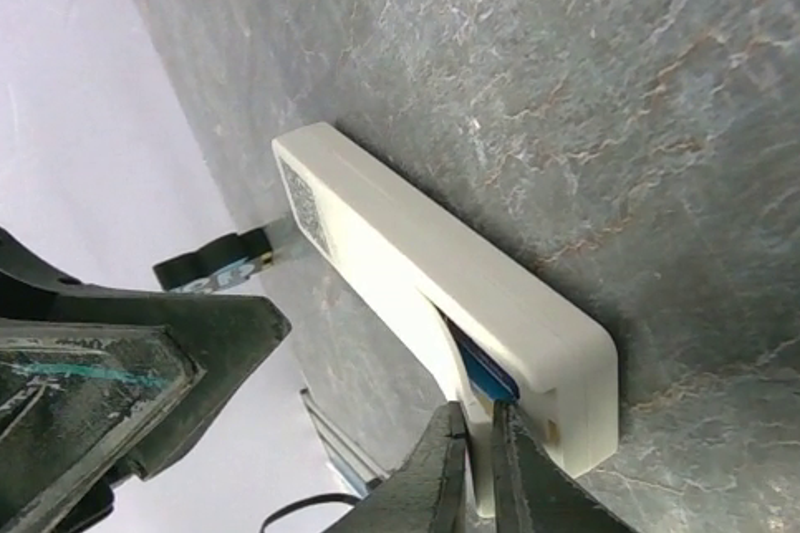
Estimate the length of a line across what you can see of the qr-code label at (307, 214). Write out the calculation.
True span ≈ 2.7 cm
Opposite edges: (292, 169), (320, 251)
Span in pixels = √((320 - 292)² + (251 - 169)²) = 87 px
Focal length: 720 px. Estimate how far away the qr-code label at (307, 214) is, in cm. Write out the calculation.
Depth = focal length × true span / span in pixels = 720 × 2.7 / 87 = 22.3 cm
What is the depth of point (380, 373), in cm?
33.8
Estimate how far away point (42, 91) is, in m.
0.530
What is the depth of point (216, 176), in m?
0.539
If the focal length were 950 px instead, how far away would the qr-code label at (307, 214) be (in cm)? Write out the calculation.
Depth = focal length × true span / span in pixels = 950 × 2.7 / 87 = 29.5 cm
